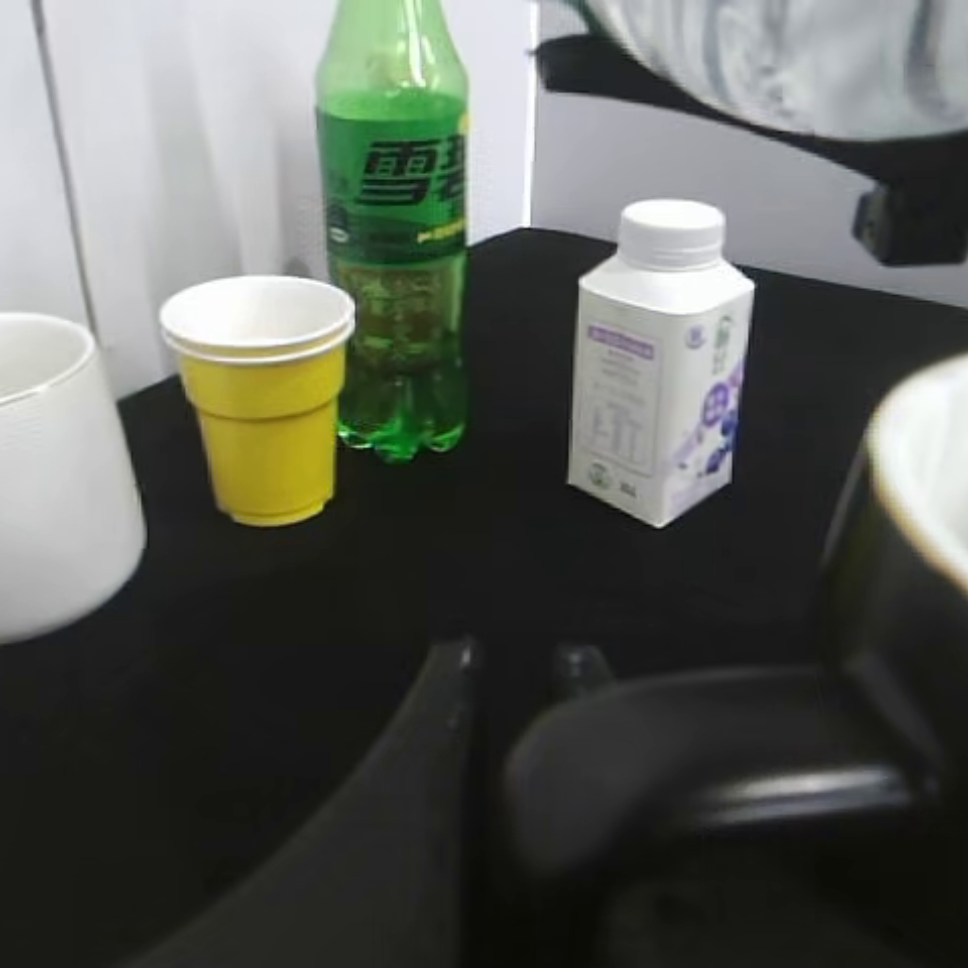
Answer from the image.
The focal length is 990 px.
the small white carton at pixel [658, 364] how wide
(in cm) ~6.8 centimetres
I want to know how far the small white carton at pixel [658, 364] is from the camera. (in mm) ~380 millimetres
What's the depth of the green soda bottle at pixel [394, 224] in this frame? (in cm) ~40.0 centimetres
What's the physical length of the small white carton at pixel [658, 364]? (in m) ~0.129 metres
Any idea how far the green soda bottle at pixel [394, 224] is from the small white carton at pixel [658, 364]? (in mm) ~120 millimetres
